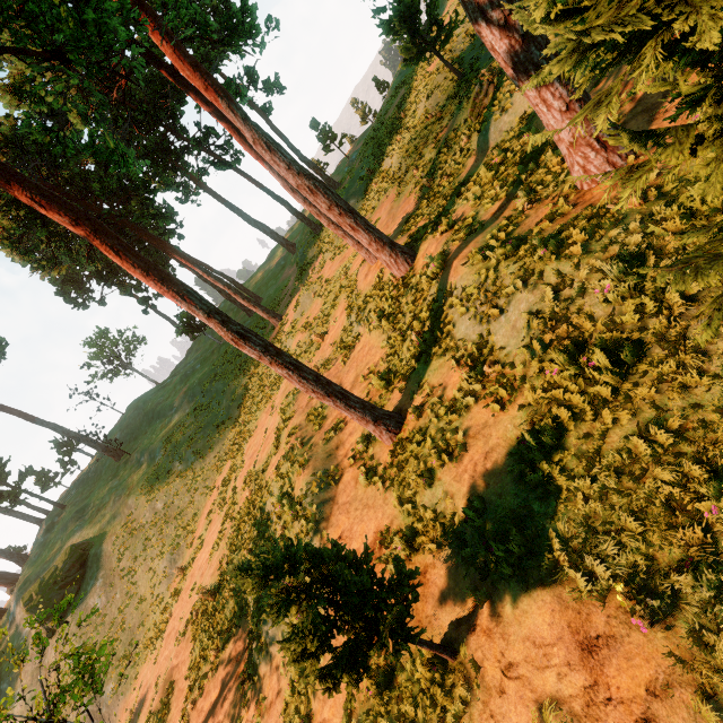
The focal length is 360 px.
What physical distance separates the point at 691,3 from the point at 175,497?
3474 cm

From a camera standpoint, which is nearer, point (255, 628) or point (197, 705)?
point (255, 628)

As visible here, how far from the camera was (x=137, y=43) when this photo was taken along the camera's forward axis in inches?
505

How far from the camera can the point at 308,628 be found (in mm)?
4453

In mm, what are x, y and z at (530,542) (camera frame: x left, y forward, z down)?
(-2442, 5227, 2621)

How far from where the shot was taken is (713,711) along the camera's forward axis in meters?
3.30

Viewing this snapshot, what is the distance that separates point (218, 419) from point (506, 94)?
29969mm

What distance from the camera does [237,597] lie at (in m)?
14.9

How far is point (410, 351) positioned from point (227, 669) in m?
13.2

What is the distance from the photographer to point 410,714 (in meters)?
5.55

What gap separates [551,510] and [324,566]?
11.1ft

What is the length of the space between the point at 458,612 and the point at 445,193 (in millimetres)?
14407

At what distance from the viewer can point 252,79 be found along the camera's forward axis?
3131 centimetres

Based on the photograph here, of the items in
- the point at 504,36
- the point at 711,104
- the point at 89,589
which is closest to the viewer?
the point at 711,104

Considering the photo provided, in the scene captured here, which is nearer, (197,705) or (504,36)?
(504,36)

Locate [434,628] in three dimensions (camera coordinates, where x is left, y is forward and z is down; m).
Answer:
(-1.23, 6.09, 4.50)

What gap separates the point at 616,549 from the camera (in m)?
4.37

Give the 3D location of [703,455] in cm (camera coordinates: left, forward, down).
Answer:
(-397, 420, 110)

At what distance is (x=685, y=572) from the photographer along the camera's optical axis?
3895mm

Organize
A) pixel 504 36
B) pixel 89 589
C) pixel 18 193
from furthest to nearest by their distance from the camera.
pixel 89 589 → pixel 18 193 → pixel 504 36

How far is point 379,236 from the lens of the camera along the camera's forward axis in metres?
12.8

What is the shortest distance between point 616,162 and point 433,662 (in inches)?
373

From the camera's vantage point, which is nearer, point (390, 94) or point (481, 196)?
point (481, 196)
